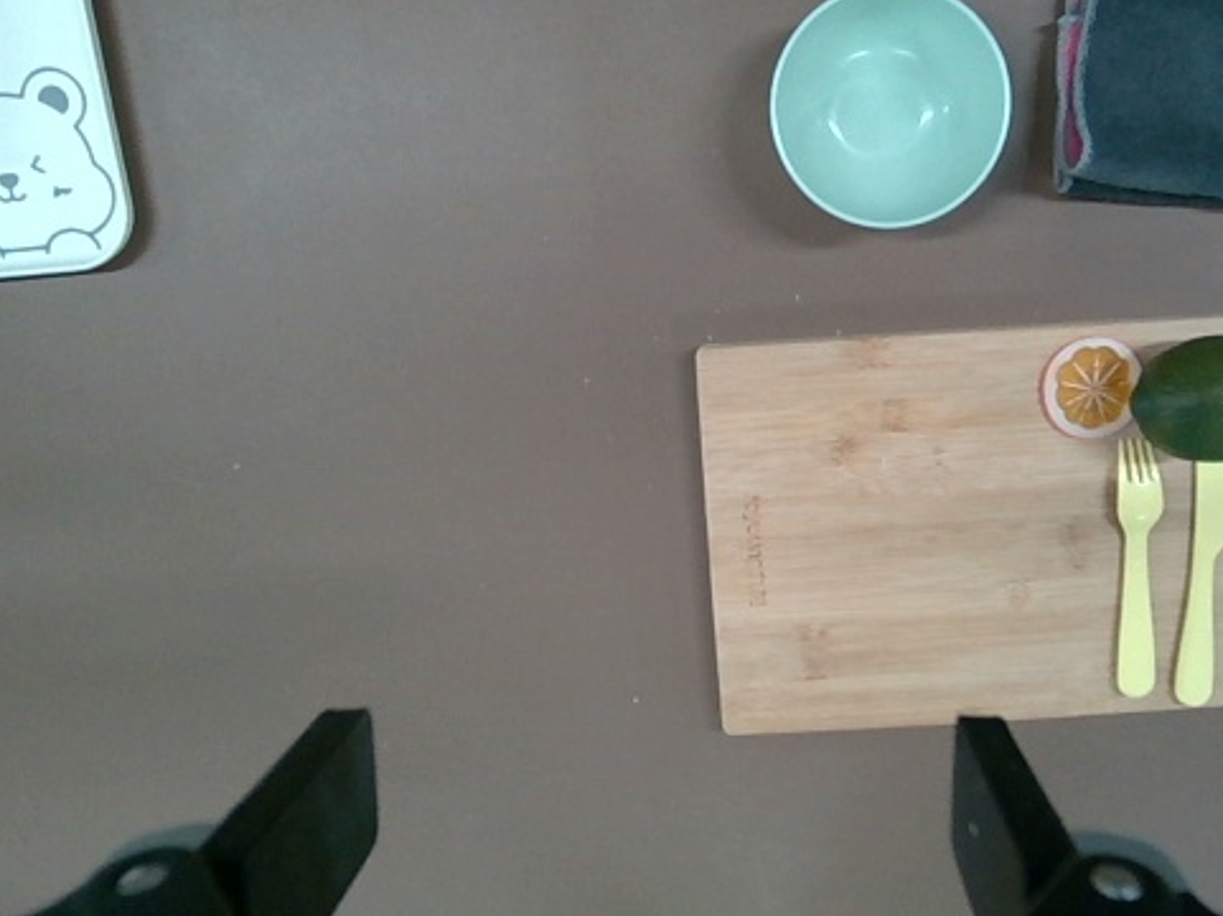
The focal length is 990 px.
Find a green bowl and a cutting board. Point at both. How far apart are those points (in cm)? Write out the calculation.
Green bowl: at (893, 72), depth ≈ 52.1 cm
Cutting board: at (916, 543), depth ≈ 57.3 cm
Difference in the image plane ≈ 25.9 cm
Depth difference = 57.3 - 52.1 = 5.2 cm
Straight-line distance = √(difference in the image plane² + depth difference²) = √(25.9² + 5.2²) = 26.4 cm
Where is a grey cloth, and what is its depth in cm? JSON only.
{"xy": [1175, 34], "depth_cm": 51.5}
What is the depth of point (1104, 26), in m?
0.512
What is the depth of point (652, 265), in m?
0.560
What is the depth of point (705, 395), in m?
0.560
